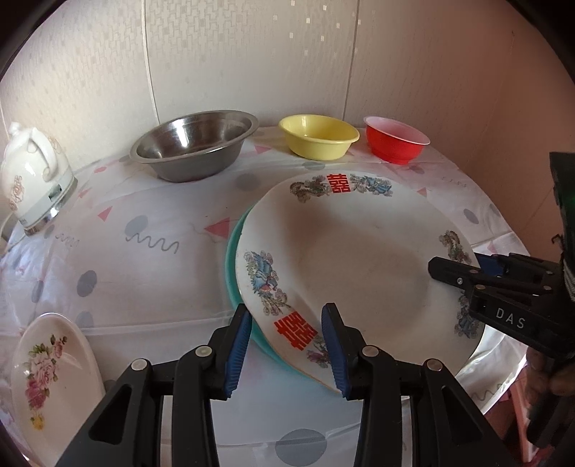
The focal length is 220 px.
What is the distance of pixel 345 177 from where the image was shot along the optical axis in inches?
7.74

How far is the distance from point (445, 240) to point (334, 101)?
1.258 ft

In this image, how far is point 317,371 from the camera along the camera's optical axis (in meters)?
0.10

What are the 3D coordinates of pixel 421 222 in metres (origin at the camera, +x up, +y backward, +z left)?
(0.026, -0.177, -0.126)

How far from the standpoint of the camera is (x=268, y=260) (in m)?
0.14

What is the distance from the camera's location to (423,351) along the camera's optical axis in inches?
4.43

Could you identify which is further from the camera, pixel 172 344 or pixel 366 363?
pixel 172 344

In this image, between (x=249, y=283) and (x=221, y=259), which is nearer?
(x=249, y=283)

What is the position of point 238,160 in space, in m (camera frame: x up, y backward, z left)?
(0.120, -0.275, 0.063)

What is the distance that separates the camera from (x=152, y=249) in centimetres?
17.7

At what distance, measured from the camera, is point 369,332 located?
0.13m

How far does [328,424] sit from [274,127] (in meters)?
0.42

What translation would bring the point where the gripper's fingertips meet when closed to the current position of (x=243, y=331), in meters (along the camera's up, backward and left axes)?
(0.000, 0.040, 0.019)

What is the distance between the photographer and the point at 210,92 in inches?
11.99

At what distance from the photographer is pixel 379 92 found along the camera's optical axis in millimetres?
379

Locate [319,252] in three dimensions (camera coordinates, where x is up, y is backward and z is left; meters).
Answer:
(-0.001, -0.172, -0.026)

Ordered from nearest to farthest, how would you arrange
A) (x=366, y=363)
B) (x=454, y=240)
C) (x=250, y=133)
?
1. (x=366, y=363)
2. (x=454, y=240)
3. (x=250, y=133)

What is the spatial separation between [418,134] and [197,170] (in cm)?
35.3

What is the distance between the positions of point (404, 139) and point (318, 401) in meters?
0.32

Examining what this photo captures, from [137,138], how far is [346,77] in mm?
439

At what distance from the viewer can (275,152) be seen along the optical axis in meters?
0.29

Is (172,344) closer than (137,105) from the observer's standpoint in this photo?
Yes

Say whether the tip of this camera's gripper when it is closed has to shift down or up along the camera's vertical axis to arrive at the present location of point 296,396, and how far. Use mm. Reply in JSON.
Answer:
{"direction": "down", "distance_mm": 54}

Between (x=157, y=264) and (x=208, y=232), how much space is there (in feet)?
0.18

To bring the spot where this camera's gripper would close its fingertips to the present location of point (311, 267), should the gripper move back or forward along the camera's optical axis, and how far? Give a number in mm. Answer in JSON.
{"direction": "forward", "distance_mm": 32}

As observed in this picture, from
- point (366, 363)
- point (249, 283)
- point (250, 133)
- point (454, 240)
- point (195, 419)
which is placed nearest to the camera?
point (195, 419)

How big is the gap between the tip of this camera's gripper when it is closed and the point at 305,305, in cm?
1.3
